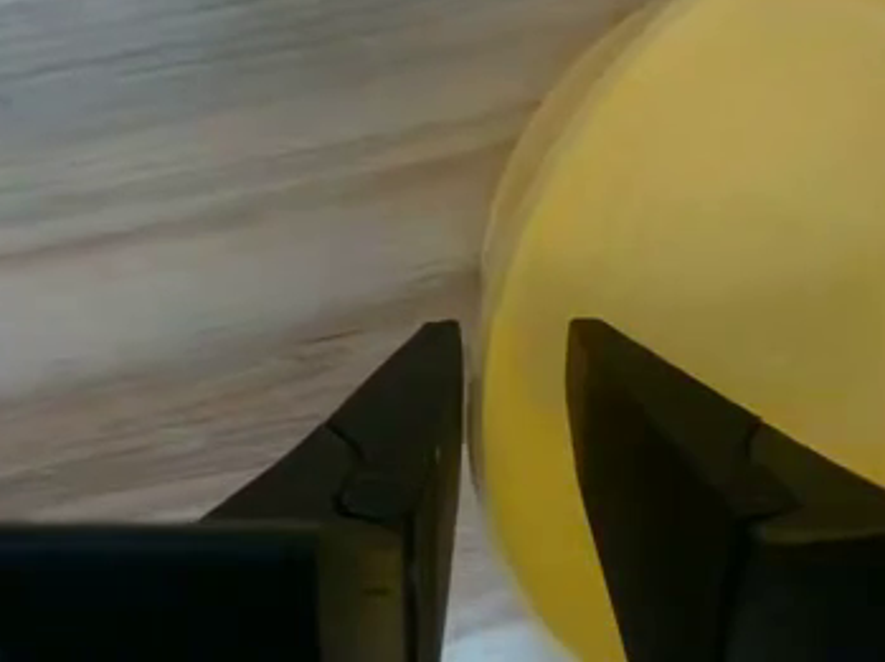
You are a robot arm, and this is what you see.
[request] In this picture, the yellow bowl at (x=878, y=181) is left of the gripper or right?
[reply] right
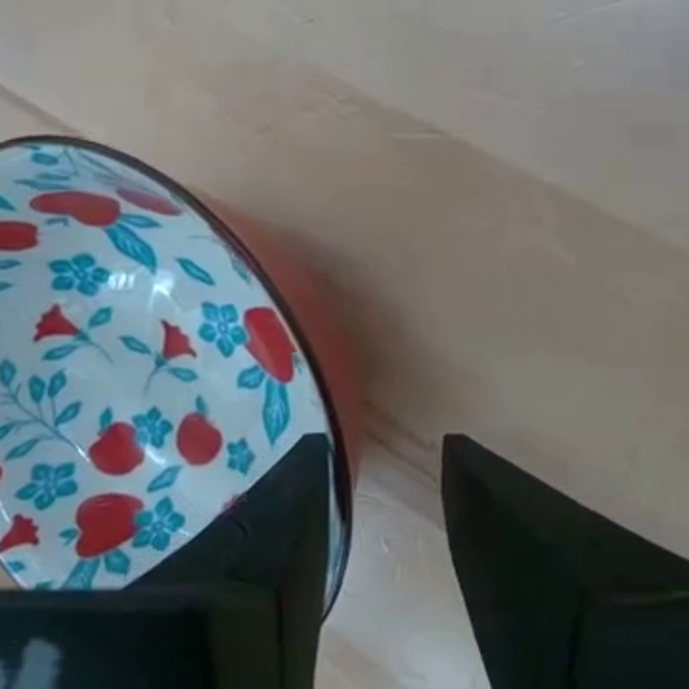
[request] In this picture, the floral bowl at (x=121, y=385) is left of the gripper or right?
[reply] left
